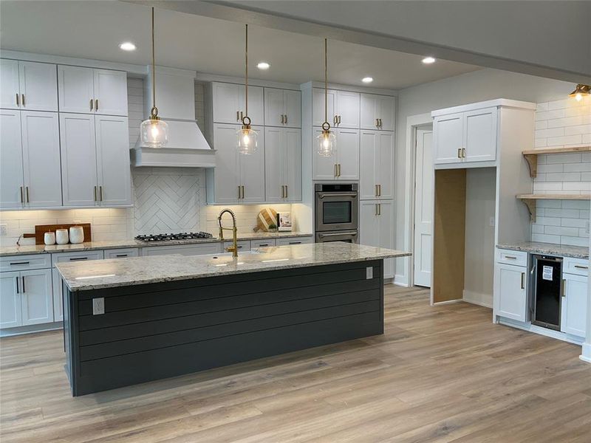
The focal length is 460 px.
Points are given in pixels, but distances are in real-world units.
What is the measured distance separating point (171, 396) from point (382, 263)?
2.44 metres

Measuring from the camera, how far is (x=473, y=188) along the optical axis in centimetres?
610

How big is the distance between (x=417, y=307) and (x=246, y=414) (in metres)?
3.37

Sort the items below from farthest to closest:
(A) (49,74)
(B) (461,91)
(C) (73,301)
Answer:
(B) (461,91), (A) (49,74), (C) (73,301)

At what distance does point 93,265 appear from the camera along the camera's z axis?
3.86 m

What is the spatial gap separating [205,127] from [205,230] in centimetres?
138

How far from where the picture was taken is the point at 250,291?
402 centimetres

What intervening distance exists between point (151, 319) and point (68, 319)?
602 millimetres

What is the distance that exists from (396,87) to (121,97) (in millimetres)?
3869

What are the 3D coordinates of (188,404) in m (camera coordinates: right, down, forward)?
(-0.76, 1.30, 3.29)

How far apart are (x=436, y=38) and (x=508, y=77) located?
3.26 m

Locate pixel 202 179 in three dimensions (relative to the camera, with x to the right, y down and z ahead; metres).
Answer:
(-1.26, -0.57, 6.24)

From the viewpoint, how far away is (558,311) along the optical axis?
4609 millimetres

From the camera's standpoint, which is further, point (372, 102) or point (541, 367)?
point (372, 102)

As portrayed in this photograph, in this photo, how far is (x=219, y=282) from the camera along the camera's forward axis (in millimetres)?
3863

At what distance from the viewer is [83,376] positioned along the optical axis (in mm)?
3402

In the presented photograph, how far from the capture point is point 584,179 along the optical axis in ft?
15.8

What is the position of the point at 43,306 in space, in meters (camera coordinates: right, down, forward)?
(-2.67, 0.90, 4.92)

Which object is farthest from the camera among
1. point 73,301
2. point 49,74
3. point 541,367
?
point 49,74

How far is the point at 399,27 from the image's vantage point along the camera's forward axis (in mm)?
2666

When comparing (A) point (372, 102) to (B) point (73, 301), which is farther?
(A) point (372, 102)

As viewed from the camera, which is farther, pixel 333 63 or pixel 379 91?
pixel 379 91

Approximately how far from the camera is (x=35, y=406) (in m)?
3.28
